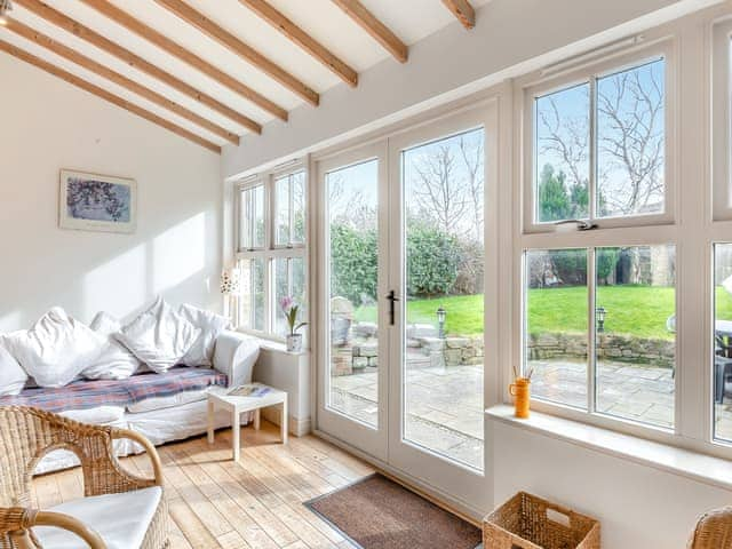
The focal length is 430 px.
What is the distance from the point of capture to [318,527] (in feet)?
7.26

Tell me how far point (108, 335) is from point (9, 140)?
1.82 metres

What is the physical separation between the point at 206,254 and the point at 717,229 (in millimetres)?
4324

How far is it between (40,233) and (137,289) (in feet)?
2.99

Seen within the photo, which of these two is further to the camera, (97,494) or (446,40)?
(446,40)

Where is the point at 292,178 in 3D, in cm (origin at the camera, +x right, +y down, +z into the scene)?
(-68, -88, 400)

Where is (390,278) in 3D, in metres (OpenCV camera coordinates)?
(0.16, 0.03, 2.87)

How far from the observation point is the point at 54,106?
3.82 metres

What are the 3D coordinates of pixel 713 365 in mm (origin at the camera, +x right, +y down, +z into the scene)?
(1287, 337, 1610)

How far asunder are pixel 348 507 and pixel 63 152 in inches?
150

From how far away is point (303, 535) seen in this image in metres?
2.15

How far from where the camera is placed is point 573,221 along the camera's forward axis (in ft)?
6.46

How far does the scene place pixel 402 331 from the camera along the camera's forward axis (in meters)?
2.80

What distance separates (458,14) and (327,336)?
7.67 feet

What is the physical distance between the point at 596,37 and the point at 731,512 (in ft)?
5.63

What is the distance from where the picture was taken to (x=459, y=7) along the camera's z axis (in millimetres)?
2104

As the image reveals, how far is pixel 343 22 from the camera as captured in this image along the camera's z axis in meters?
2.51

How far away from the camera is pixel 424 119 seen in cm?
262

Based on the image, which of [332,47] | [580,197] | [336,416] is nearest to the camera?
[580,197]

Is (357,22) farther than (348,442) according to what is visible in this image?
No

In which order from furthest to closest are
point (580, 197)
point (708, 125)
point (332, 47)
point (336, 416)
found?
point (336, 416)
point (332, 47)
point (580, 197)
point (708, 125)

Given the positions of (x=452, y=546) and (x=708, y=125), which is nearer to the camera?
(x=708, y=125)

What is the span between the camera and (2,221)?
11.8 feet
